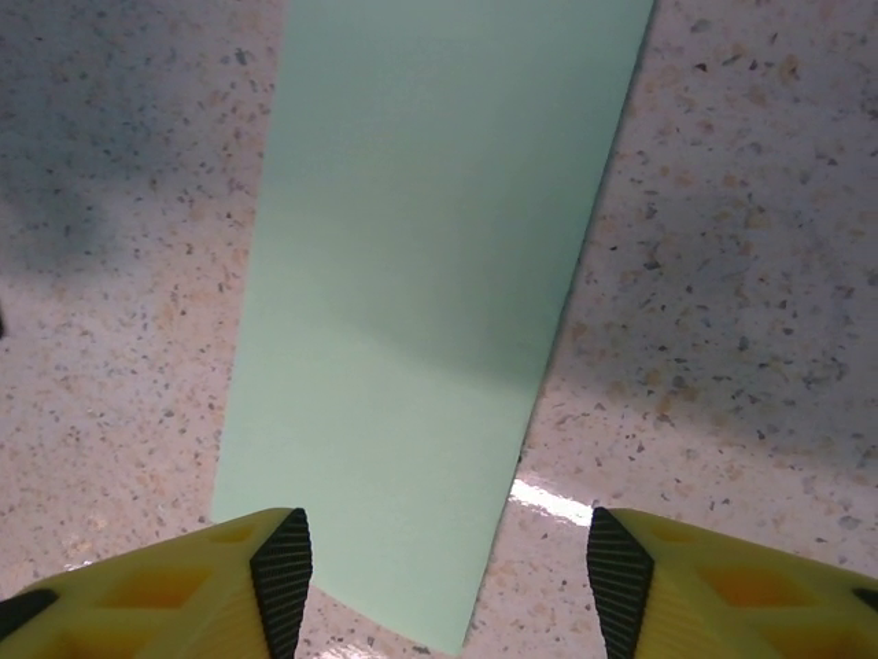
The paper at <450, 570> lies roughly 7 cm from the fingertips.
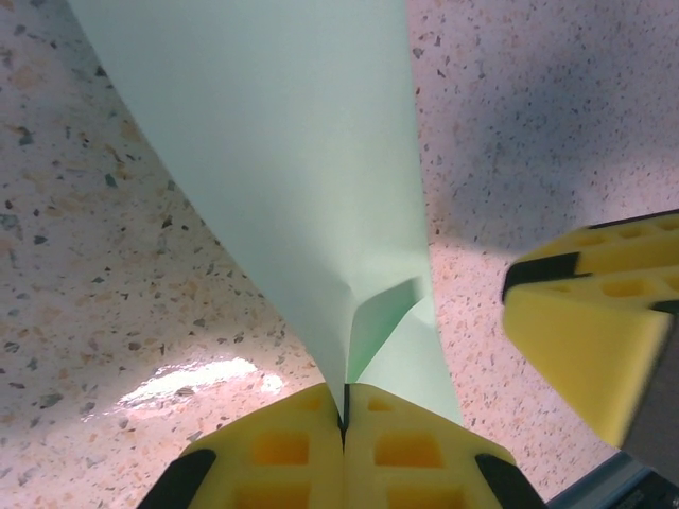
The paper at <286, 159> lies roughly 6 cm from the fingertips.
